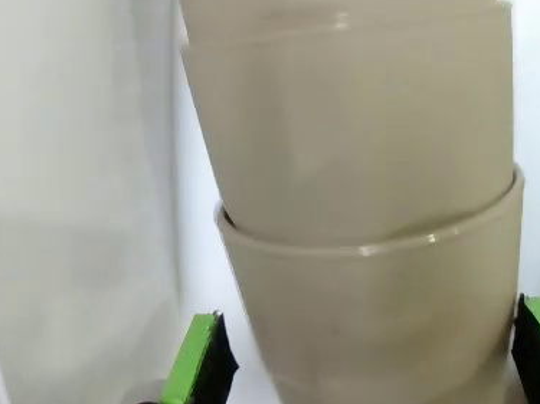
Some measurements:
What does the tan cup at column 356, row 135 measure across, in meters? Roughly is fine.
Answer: 0.04
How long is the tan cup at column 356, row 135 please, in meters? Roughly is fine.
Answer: 0.07
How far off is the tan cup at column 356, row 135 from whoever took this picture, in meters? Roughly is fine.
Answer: 0.10
